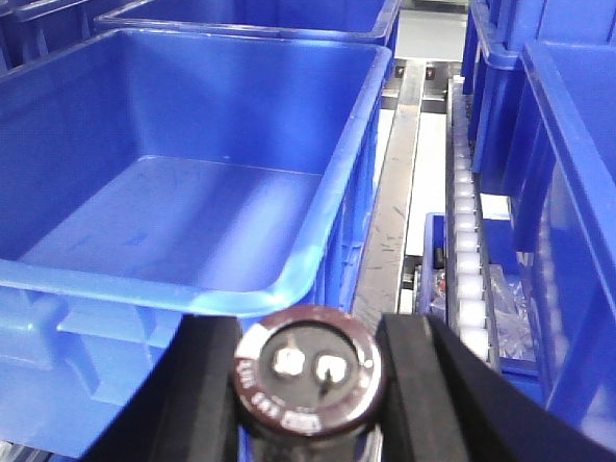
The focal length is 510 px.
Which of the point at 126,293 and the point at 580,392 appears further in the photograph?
the point at 580,392

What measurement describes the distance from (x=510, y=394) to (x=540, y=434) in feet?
0.034

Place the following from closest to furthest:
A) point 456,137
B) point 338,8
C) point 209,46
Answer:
1. point 209,46
2. point 456,137
3. point 338,8

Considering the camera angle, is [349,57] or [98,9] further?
[98,9]

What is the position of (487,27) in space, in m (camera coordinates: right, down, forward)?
(0.223, -0.254, 0.637)

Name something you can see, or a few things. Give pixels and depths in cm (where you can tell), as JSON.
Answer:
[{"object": "blue bin", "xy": [111, 276]}, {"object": "roller track", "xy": [464, 240], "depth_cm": 56.1}, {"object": "cylindrical capacitor", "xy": [308, 369], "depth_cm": 9.4}]

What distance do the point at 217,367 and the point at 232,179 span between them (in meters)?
0.549

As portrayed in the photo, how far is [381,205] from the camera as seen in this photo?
1.856 ft

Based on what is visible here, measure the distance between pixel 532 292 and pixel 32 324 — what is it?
0.373m

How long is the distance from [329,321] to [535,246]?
15.08 inches

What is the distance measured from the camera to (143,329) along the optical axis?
22.3cm

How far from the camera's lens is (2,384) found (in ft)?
0.923

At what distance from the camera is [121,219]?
56.0 cm

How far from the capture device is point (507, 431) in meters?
0.074

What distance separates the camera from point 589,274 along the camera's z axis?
11.16 inches

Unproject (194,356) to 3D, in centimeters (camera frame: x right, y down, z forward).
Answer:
(-2.1, 2.4, 9.8)

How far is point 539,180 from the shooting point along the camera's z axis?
0.429 metres

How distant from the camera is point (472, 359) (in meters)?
0.094
